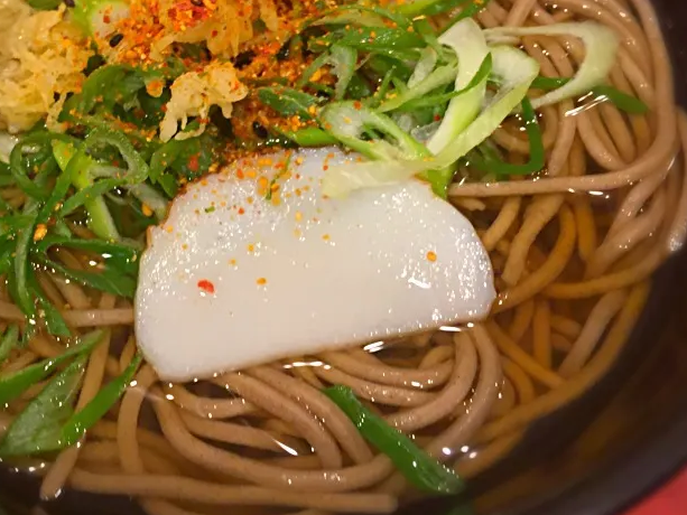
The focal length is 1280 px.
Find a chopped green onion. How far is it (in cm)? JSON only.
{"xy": [397, 446], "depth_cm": 20.1}
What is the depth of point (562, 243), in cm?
21.9
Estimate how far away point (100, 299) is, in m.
0.221
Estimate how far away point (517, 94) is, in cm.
21.8
